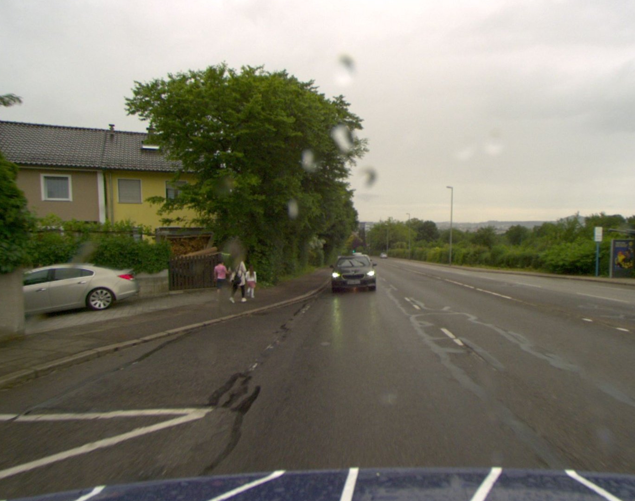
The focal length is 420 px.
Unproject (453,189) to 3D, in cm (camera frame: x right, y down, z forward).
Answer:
(1771, -775, 5252)

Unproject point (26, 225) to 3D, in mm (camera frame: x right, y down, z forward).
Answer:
(-4909, -420, 7726)

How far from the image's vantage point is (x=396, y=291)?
709 inches

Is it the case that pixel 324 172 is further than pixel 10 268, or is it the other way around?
pixel 324 172

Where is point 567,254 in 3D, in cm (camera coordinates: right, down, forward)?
(1773, 30, 2822)

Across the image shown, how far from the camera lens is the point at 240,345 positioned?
26.5 feet

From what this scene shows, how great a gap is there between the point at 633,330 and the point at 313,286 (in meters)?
14.1

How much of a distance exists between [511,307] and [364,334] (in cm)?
572

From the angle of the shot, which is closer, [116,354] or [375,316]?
[116,354]

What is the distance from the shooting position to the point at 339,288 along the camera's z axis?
57.1 feet

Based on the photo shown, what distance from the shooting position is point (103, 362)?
725 centimetres

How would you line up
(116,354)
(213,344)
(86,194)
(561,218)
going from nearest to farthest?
(116,354)
(213,344)
(86,194)
(561,218)

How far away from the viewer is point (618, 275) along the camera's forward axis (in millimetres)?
23717

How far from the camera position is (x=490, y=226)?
57.4 metres

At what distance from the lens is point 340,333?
8903 millimetres

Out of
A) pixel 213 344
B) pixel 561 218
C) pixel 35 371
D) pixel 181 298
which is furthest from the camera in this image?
pixel 561 218

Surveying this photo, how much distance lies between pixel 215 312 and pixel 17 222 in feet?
18.3

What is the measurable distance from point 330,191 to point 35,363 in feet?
79.6

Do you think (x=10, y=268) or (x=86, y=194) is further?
(x=86, y=194)

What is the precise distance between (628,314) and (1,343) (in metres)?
13.8

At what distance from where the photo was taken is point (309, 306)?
14.0 meters

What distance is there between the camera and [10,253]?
7786 millimetres

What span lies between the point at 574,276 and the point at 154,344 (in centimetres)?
2838
